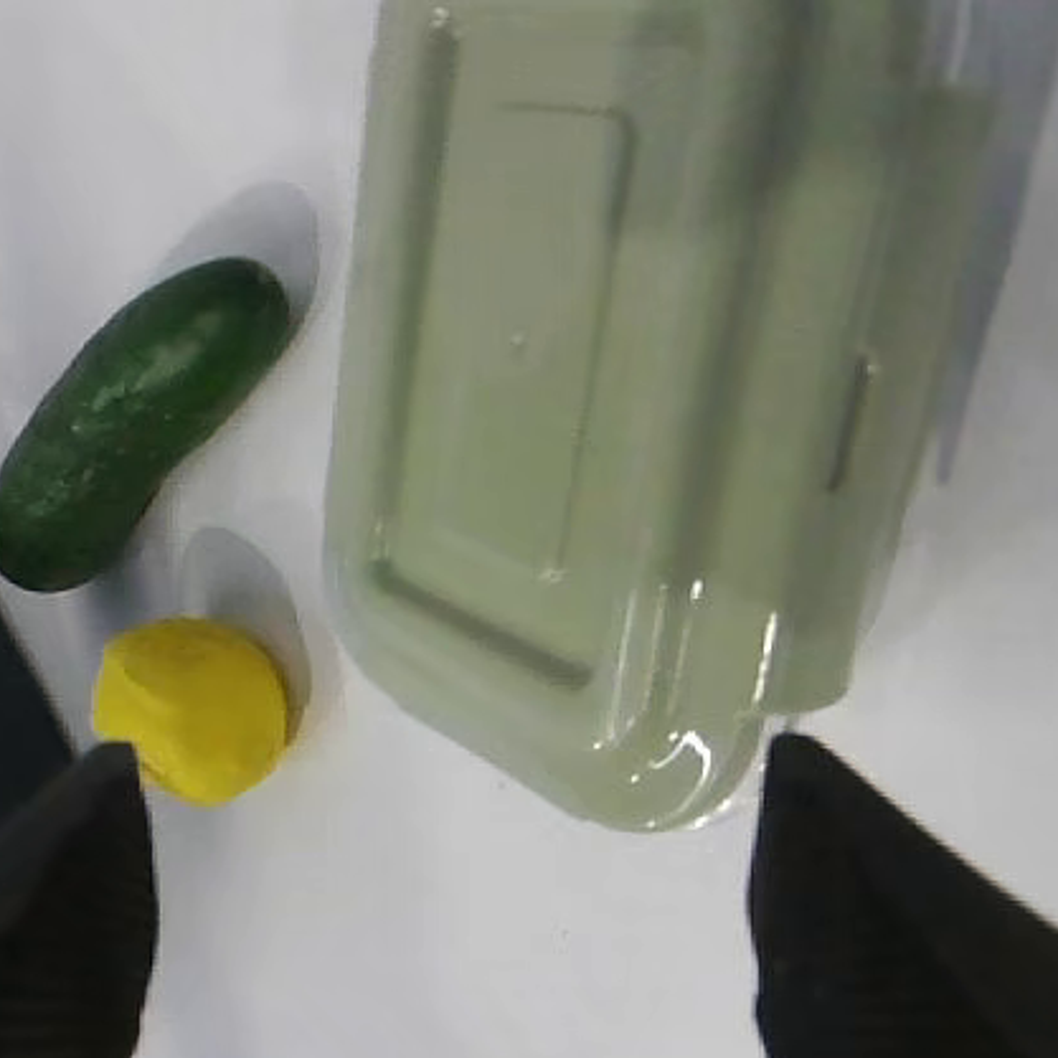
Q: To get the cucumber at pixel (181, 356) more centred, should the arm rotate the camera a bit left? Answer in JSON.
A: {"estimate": "yes"}
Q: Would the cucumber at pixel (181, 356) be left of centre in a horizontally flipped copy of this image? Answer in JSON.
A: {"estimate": "no"}
